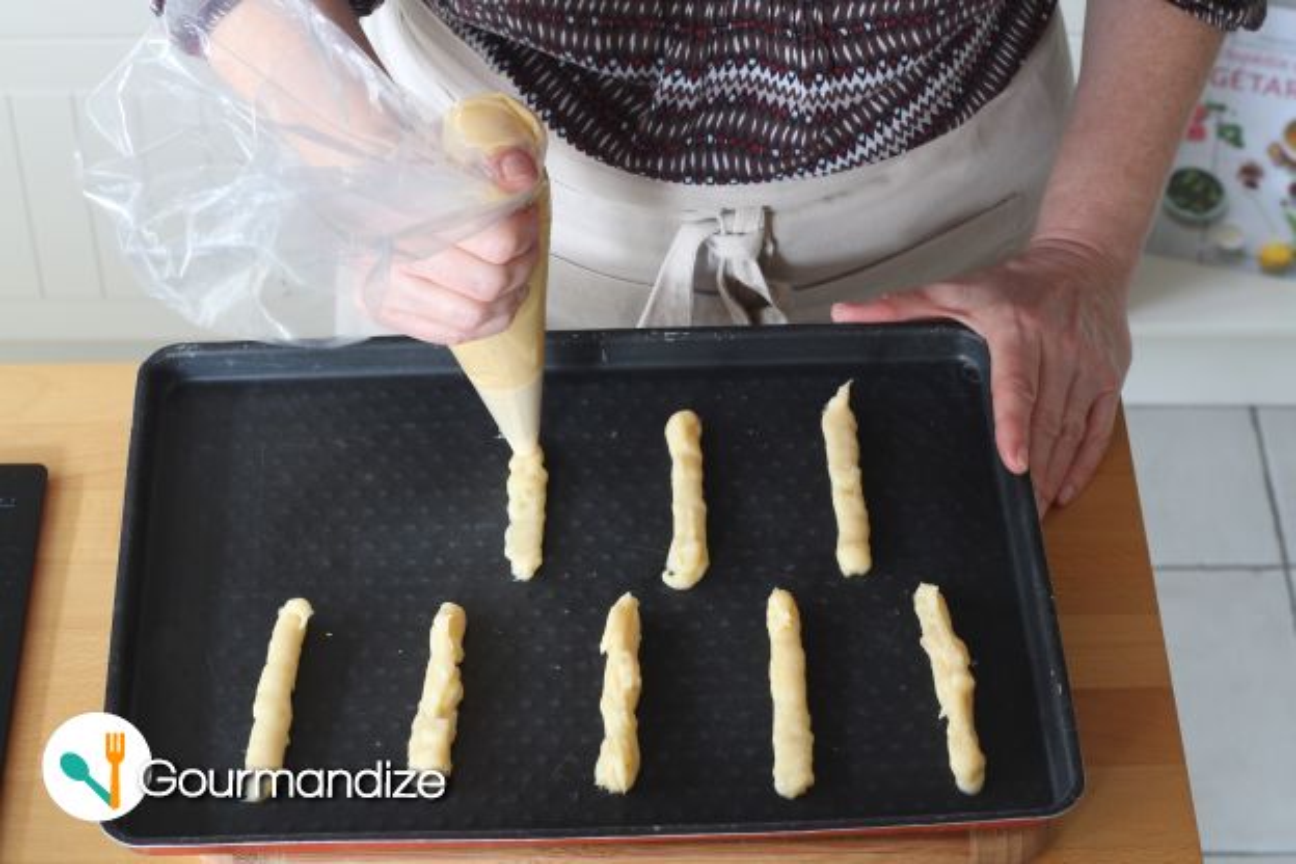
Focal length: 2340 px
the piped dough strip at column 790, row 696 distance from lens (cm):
102.0
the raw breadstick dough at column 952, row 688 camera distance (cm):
102.3
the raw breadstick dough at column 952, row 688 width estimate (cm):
1.7
